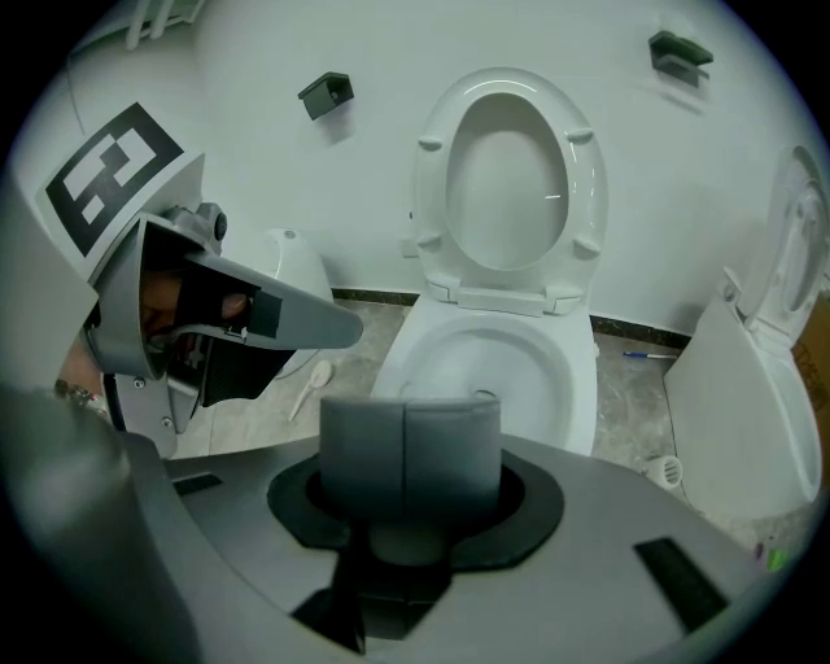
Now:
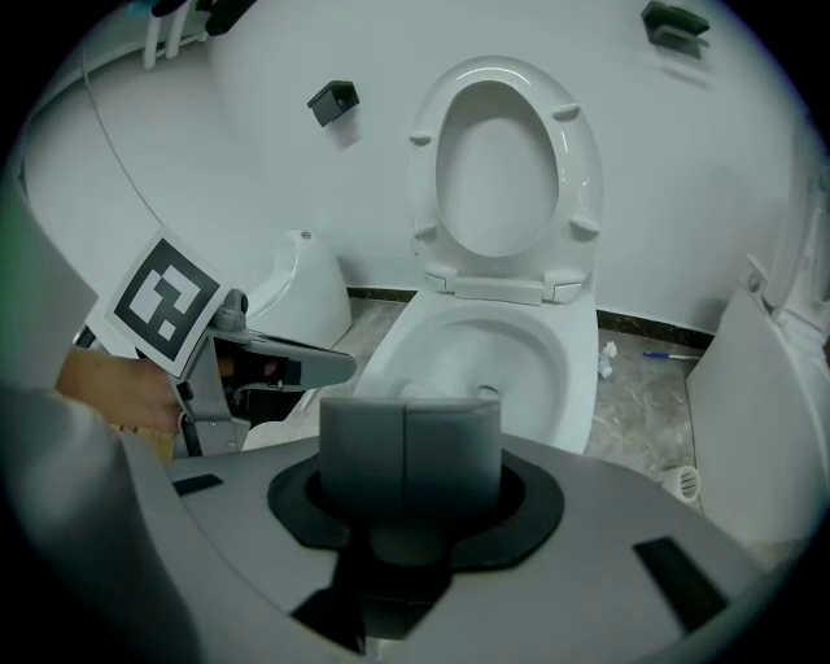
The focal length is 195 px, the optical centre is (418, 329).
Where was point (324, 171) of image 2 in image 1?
[311, 167]
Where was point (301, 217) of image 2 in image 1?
[286, 215]
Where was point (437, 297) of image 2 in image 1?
[439, 306]
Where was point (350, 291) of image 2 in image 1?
[335, 292]
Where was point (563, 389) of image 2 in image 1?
[567, 397]
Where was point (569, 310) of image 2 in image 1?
[567, 321]
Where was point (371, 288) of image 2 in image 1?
[356, 289]
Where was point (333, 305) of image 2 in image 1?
hidden
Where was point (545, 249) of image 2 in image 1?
[549, 265]
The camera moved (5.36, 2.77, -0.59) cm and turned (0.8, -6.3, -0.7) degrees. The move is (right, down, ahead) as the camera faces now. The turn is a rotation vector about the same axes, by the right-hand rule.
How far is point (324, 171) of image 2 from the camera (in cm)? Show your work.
Same point in image 1: (311, 167)
Lens distortion: too large to triangulate
Depth by eye ≈ 76.8 cm
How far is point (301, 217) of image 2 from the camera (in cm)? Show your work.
Same point in image 1: (286, 215)
Lens distortion: too large to triangulate
Depth by eye ≈ 105.0 cm
